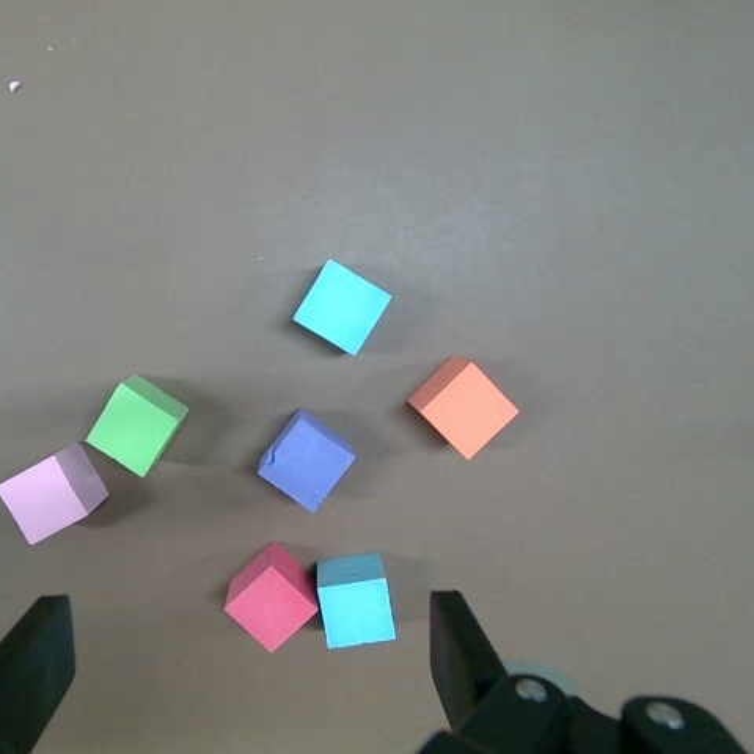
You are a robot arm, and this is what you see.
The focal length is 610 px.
**Say the move that gets the fingers lined up with the light blue block at 343,307. (Unit: m) Answer in JSON. Positive means right and down.**
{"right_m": 0.055, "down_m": -0.079}

**Say how far the tool tip is from the green block at 140,420. (Unit: m) Answer in JSON.**
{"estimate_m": 0.369}

**How far are the gripper fingertips from the orange block at 462,401 (m)? Answer in JSON.**
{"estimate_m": 0.377}

**Would a 0.9 meters advance of the TCP along its approach vector fall short of the pink block at 57,494? Answer in JSON.**
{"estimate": false}

**which way to nudge the arm for the purple block at 308,456, left or right
Answer in JSON.**
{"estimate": "right"}

**Sideways move to line up with the pink block at 57,494, please. (Unit: m) Answer in JSON. Count right as positive.**
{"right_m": -0.188}

